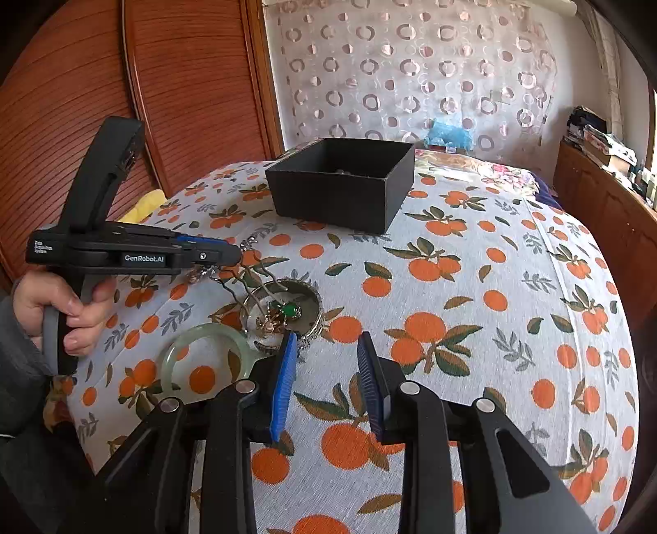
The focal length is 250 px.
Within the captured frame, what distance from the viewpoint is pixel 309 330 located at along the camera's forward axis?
15.4 centimetres

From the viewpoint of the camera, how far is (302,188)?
23.3 centimetres

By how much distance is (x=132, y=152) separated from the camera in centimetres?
12.8

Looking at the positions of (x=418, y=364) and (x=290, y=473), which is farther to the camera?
(x=418, y=364)

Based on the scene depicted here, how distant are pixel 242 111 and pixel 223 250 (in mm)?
1228

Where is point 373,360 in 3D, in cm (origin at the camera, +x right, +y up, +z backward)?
(1.8, -3.2, -9.2)

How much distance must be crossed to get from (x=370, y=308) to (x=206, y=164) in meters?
1.110

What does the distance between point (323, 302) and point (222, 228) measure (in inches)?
6.82

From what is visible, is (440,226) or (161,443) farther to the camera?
(440,226)

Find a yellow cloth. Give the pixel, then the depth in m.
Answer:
(146, 206), 0.560 m

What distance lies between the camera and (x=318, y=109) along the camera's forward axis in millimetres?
1860

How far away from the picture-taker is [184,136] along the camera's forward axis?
80.3 centimetres

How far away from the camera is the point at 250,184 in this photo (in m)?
0.367

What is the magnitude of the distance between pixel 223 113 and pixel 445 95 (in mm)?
1586

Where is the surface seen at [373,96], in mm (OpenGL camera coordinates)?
(371, 1442, -1625)

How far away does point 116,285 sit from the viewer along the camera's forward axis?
23.2 centimetres

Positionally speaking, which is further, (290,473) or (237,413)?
(290,473)

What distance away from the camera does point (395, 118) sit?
66.53 inches
